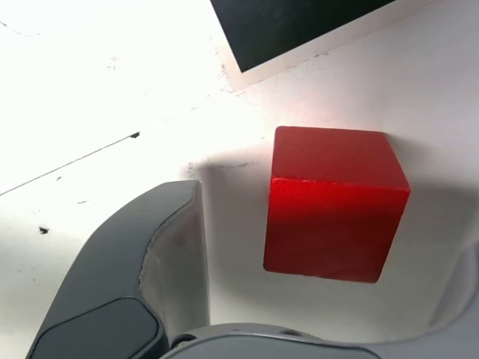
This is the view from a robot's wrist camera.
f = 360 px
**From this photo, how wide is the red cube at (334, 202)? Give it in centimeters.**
3.8cm.

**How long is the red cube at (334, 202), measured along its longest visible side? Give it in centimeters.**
5.4cm.

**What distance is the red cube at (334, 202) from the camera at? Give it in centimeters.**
10.3cm.

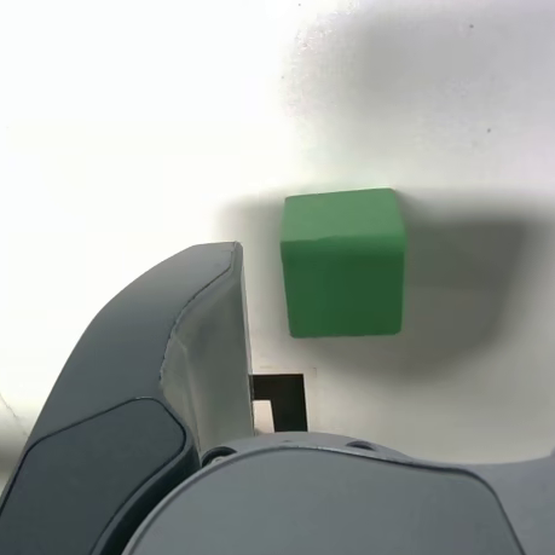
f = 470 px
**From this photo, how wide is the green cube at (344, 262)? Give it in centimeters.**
3.8cm.

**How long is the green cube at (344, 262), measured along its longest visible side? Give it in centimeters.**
5.4cm.

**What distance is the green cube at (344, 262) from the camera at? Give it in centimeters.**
15.0cm.

